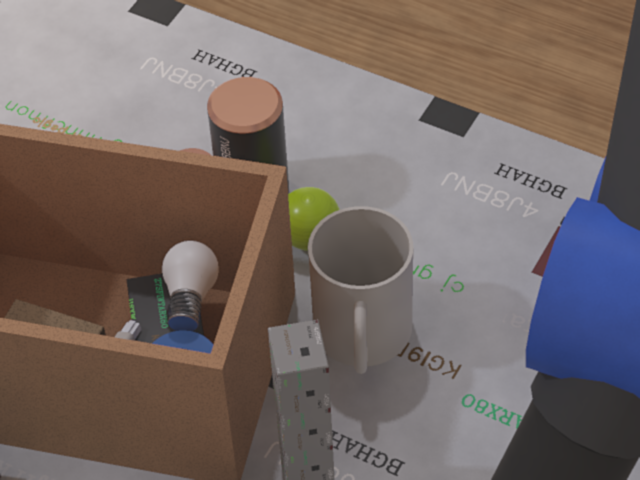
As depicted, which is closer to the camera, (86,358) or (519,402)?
(86,358)

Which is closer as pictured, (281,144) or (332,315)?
(332,315)

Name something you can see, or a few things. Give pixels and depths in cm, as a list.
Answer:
- bulb (188, 282): 140.1 cm
- mug (362, 260): 149.3 cm

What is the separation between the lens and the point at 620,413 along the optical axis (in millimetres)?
901

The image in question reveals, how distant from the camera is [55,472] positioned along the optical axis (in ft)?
4.65

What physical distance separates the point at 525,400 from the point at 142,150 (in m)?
0.38

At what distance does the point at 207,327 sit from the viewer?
1.50 meters

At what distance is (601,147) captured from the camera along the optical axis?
2.66 metres

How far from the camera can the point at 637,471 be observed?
140.0cm

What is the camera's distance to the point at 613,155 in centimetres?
91.7

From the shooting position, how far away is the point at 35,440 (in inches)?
55.84

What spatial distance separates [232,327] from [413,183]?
0.36 m

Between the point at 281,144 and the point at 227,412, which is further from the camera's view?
the point at 281,144

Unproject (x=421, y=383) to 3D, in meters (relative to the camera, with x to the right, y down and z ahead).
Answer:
(0.086, 0.121, 1.460)

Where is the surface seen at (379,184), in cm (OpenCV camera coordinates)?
(5.5, -5.1, 159.8)

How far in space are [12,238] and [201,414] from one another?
307 millimetres

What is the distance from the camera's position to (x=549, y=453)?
3.042 ft

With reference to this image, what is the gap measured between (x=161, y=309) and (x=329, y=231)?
6.10 inches
